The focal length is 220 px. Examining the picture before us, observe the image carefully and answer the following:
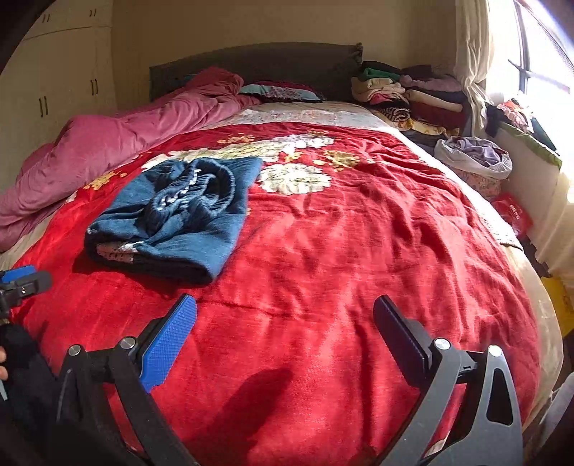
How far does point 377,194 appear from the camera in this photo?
26.9 centimetres

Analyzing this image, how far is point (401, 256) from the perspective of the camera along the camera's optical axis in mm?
195

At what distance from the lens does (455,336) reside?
4.86 inches

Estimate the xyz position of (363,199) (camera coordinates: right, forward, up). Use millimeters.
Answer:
(102, 269, 47)

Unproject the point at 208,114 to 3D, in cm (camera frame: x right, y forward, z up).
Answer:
(-35.3, 86.3, 56.0)

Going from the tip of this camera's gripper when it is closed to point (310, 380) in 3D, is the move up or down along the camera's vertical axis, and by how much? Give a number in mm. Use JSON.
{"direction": "down", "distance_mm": 57}

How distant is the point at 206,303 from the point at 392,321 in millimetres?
137

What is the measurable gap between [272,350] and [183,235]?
0.150 meters

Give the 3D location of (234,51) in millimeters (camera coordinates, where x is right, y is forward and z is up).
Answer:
(-481, 1491, 1737)

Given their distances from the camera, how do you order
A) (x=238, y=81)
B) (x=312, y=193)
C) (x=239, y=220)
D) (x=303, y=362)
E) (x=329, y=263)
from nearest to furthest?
1. (x=303, y=362)
2. (x=329, y=263)
3. (x=239, y=220)
4. (x=312, y=193)
5. (x=238, y=81)

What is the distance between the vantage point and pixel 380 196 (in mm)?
264

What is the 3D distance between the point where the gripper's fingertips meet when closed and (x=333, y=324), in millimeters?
50

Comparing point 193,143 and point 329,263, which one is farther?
point 193,143

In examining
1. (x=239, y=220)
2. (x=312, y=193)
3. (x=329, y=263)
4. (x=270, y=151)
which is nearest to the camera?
(x=329, y=263)

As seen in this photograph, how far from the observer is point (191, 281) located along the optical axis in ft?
0.578

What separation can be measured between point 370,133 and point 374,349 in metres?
0.618

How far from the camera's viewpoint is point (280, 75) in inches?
62.61

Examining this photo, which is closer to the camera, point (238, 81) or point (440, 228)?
point (440, 228)

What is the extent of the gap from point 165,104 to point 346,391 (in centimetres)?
106.5

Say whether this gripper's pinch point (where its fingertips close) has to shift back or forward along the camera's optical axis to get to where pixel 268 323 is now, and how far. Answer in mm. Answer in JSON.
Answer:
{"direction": "forward", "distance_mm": 23}

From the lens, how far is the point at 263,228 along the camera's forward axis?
22.8 cm

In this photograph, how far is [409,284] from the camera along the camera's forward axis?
168 mm

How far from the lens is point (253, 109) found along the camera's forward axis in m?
1.189

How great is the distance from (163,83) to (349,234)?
2.511m

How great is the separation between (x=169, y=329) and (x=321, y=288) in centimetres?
12.4

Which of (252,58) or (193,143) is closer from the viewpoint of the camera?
(193,143)

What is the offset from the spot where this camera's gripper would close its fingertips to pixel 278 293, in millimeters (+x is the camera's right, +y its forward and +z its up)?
(-6, 44, -10)
